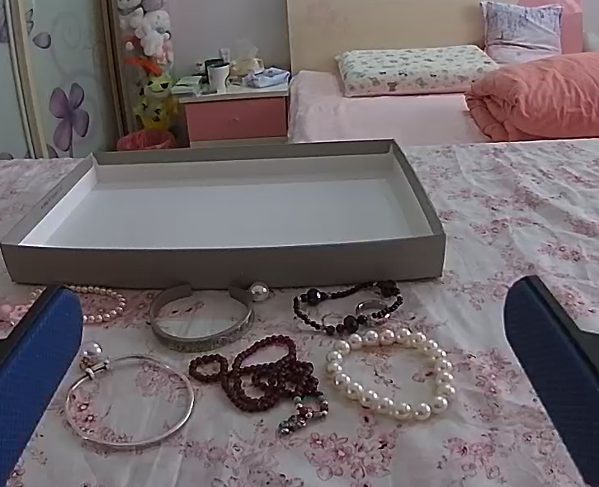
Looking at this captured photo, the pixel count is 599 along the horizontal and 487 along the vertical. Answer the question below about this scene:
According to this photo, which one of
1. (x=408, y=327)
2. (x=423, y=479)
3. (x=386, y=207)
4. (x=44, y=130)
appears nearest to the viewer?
(x=423, y=479)

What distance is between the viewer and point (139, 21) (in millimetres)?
2033

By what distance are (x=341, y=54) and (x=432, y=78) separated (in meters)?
0.550

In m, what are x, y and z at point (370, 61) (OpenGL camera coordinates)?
(0.297, 0.747, -2.004)

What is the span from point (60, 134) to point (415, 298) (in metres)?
1.826

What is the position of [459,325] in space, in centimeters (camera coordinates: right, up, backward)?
(9.8, -5.4, -30.4)

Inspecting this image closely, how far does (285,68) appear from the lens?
2.320 meters

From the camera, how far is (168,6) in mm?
2185

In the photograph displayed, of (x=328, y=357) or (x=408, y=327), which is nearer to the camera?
(x=328, y=357)

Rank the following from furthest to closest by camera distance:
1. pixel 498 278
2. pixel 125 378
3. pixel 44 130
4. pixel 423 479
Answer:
pixel 44 130, pixel 498 278, pixel 125 378, pixel 423 479

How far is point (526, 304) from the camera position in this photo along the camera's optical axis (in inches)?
3.88

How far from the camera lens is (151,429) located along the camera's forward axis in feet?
0.800

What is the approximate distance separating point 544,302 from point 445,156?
487mm

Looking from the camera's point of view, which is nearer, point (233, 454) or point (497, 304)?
point (233, 454)

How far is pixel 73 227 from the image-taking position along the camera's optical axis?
1.431ft

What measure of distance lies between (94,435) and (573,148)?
0.572 metres

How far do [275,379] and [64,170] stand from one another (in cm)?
44.0

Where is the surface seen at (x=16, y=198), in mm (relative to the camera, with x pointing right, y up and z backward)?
(-313, 37, -502)

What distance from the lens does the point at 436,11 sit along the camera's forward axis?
83.66 inches

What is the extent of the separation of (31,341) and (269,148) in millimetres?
448

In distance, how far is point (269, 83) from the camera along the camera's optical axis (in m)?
2.119

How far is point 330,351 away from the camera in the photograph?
29.6cm

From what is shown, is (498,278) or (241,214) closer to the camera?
(498,278)
